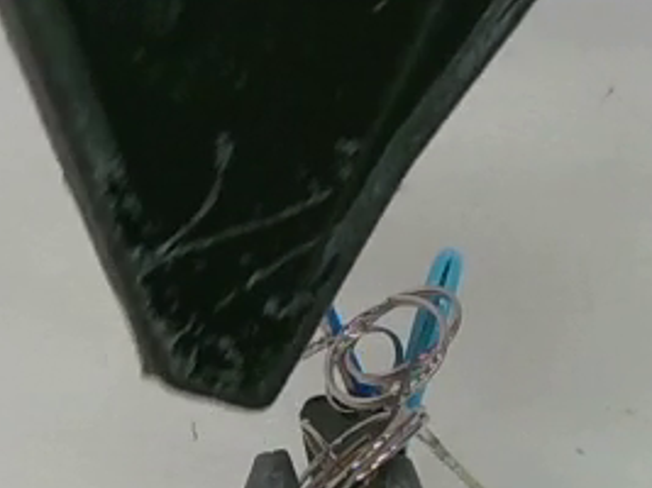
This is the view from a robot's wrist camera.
Depth of point (x=133, y=433) from the viewer? Round it.
0.35 m
Is point (x=323, y=113) further back in the scene than point (x=531, y=398)? Reply YES or NO.
NO
How far away from the viewer does point (x=245, y=330) sit? Round it.
0.08 m
